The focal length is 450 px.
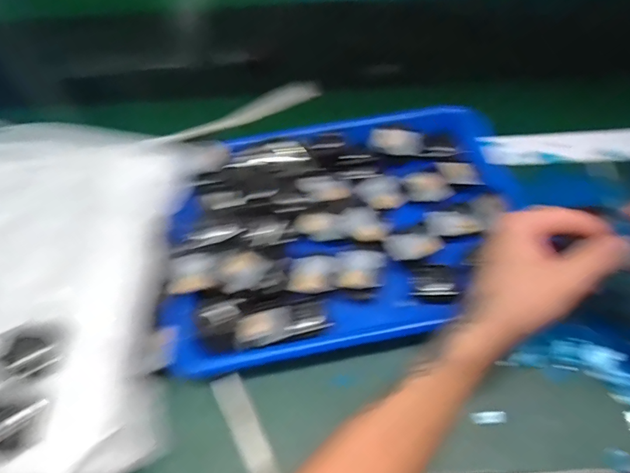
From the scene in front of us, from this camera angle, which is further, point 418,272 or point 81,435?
point 418,272

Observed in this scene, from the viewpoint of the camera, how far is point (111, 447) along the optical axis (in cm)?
34.0

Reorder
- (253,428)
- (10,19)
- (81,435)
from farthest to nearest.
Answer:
(10,19) → (253,428) → (81,435)

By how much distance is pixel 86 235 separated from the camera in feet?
1.290

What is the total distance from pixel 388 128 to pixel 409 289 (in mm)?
189

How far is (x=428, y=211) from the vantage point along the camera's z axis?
44.8cm

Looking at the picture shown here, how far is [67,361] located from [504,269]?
31.8 cm

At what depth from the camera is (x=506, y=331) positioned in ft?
0.958

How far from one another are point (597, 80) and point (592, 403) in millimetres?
989

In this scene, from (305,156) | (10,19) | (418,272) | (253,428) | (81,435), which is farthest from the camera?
(10,19)

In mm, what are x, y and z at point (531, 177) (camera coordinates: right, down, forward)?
(232, -63, 474)

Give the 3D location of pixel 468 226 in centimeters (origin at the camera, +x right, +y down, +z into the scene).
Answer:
(15.0, -0.9, 43.6)

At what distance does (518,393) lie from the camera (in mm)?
377

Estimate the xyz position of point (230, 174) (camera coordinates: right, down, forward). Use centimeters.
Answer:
(-8.4, -6.2, 46.6)

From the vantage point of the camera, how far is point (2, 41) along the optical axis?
2.924 feet

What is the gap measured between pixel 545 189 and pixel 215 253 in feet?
1.124

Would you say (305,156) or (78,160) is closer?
(78,160)

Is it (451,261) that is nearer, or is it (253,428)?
(253,428)

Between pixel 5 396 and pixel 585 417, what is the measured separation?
0.437 metres

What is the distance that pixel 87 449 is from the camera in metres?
0.328

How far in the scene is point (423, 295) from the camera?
408 millimetres

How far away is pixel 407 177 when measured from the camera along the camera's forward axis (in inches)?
18.71

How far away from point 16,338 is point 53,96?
2.611 ft
